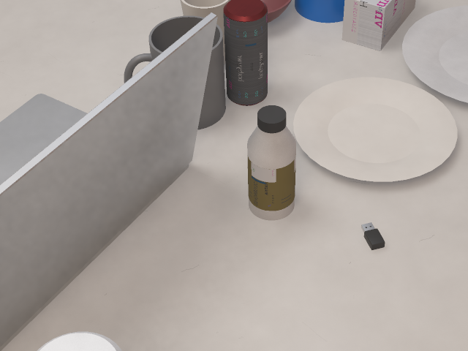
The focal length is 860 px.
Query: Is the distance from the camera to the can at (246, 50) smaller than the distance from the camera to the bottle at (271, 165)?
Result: no
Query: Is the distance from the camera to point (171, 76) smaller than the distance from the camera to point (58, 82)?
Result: yes
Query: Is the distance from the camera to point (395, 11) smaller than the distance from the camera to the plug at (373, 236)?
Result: no
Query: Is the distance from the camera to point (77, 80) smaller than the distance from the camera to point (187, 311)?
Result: no
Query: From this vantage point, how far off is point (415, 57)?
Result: roughly 115.1 centimetres
